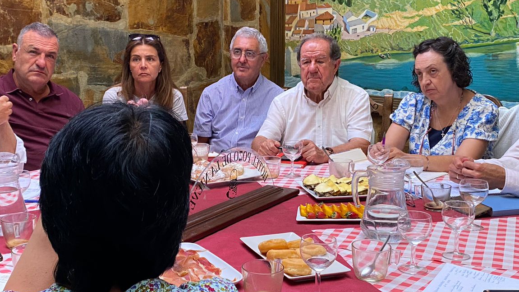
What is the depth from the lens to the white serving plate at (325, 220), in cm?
203.7
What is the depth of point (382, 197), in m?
1.824
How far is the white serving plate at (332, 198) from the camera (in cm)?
227.5
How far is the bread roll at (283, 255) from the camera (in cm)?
162.6
